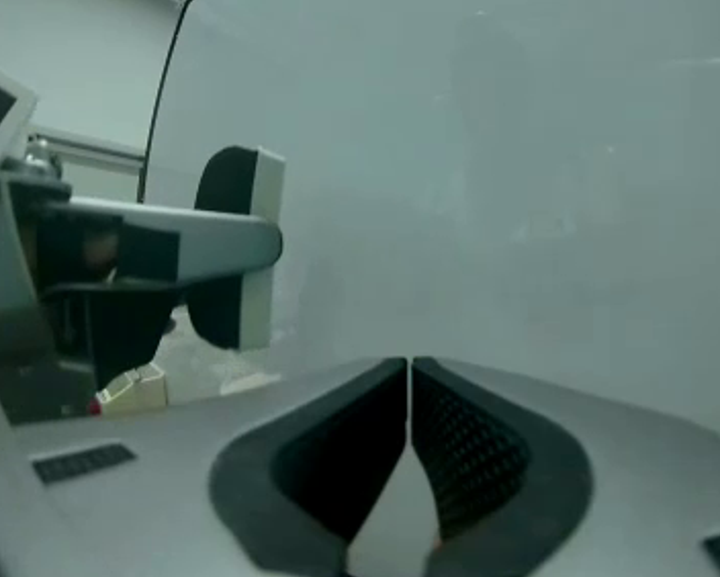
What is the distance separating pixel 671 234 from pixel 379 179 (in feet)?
0.602

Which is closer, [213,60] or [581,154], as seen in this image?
[581,154]

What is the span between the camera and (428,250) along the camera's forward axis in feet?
0.628

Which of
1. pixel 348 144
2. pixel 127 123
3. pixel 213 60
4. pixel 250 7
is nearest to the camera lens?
pixel 348 144

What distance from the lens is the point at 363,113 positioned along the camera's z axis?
210mm

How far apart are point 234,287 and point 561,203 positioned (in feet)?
0.588

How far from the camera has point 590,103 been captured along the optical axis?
0.121 metres

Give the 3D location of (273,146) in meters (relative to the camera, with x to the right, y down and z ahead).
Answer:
(-0.088, -0.133, 0.274)

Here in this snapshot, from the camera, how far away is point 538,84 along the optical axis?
5.34 inches

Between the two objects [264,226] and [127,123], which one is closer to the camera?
[264,226]

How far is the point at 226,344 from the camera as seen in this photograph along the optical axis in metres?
0.163

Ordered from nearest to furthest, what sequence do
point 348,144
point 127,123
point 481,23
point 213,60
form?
point 481,23, point 348,144, point 213,60, point 127,123

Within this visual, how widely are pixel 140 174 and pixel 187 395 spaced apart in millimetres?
2006

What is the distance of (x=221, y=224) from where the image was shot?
13.4cm

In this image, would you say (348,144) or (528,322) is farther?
(348,144)

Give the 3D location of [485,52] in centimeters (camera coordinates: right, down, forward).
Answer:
(8.0, -15.0, 15.0)

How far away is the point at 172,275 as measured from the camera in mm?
125

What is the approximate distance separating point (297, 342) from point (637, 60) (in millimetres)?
316

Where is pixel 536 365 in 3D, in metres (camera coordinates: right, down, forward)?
(0.097, 0.047, 0.160)

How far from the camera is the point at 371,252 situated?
217 mm

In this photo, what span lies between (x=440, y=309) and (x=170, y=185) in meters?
0.444

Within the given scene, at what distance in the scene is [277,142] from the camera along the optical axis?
27.1cm

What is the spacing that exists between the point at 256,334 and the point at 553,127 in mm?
200
